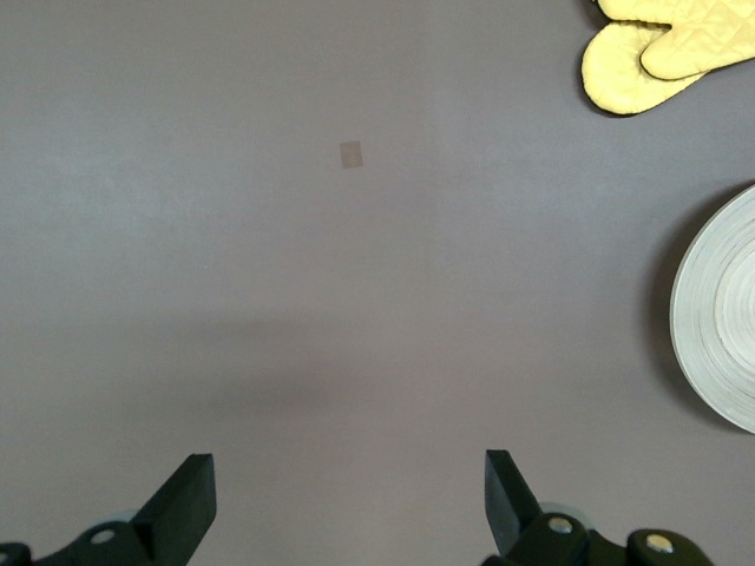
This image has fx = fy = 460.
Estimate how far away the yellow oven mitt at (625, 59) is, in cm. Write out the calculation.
True size ~ 9.8 cm
Endpoints: (602, 30), (660, 102)
Size in pixels = sqrt((660 - 602)**2 + (102 - 30)**2) = 92 px
Distance = focal length * true size / size in pixels = 460 * 9.8 / 92 = 49.0 cm
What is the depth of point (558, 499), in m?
0.56
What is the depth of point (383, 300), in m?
0.54
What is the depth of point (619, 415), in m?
0.54
